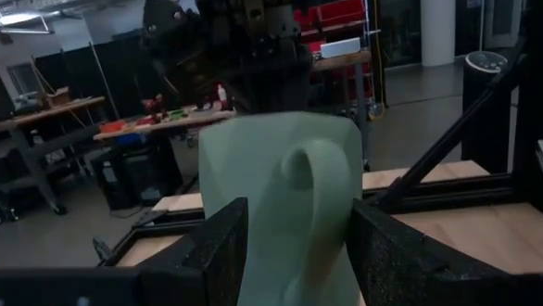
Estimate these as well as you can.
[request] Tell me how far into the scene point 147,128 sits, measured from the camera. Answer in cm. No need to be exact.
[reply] 273 cm.
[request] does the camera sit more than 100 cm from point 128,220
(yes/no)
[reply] Yes.
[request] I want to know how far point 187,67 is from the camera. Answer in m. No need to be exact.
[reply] 0.23 m.
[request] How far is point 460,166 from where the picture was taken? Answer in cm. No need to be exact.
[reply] 67 cm.
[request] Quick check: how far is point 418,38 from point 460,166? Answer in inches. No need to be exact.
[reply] 212 in.
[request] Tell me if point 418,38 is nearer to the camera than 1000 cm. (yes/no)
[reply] Yes.
